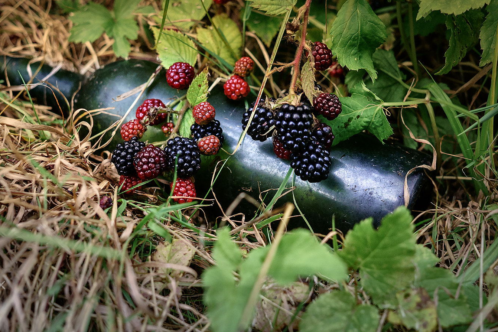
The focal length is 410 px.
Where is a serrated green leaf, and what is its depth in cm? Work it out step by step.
Pixel: (382, 254)
Endpoints: (376, 303), (388, 215)
Size in the image = sqrt((388 - 376)^2 + (303 - 215)^2) = 89 px
Actual size: about 3.8 cm
Distance from the camera = focal length * actual size / size in the image = 410 * 3.8 / 89 = 17.5 cm
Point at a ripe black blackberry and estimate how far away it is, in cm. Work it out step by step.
Pixel: (295, 126)
Endpoints: (293, 105), (295, 152)
Size in the image = sqrt((295 - 293)^2 + (152 - 105)^2) = 47 px
Actual size: about 2.3 cm
Distance from the camera = focal length * actual size / size in the image = 410 * 2.3 / 47 = 20.1 cm
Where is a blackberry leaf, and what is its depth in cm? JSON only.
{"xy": [357, 35], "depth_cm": 22.8}
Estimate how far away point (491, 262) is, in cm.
20.2
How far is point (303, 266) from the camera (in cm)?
15.8
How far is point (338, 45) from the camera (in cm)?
22.8
